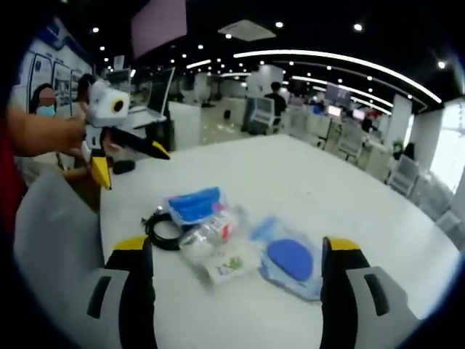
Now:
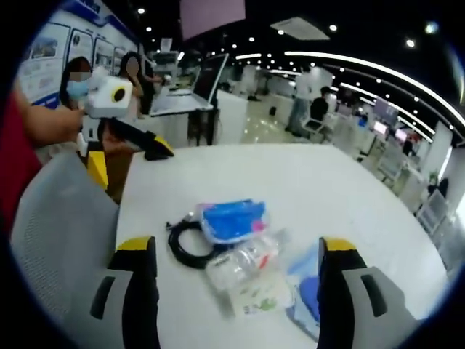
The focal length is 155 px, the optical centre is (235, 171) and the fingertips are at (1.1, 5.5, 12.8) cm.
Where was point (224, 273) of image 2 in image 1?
[195, 247]
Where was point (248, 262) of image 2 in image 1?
[212, 232]
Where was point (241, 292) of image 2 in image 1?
[210, 256]
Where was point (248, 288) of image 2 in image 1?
[215, 252]
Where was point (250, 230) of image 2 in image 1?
[211, 211]
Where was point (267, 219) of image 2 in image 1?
[224, 200]
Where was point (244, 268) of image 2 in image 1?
[209, 238]
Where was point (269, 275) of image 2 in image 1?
[232, 240]
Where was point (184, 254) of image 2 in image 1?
[160, 239]
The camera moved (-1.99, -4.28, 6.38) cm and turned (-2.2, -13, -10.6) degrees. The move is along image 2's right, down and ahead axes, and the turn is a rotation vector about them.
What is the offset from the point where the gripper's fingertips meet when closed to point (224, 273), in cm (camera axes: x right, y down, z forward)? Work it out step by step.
Same point in image 1: (195, 247)
Lens distortion: too large to triangulate
Depth: about 20.1 cm
Right of the camera: about -1.8 cm
Down from the camera: about 15.7 cm
From the fingertips = (right, down, depth) - fingertips = (-1.8, 15.7, 20.1) - (1.1, 5.5, 12.8) = (-2.9, 10.2, 7.3) cm
Would closing now pinch that exact spot? no
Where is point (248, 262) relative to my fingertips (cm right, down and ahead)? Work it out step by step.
Same point in image 1: (212, 232)
Lens distortion: too large to triangulate
Depth: about 20.5 cm
Right of the camera: about 2.0 cm
Down from the camera: about 13.7 cm
From the fingertips = (right, down, depth) - fingertips = (2.0, 13.7, 20.5) - (1.1, 5.5, 12.8) = (0.9, 8.2, 7.7) cm
Would closing now pinch that exact spot? no
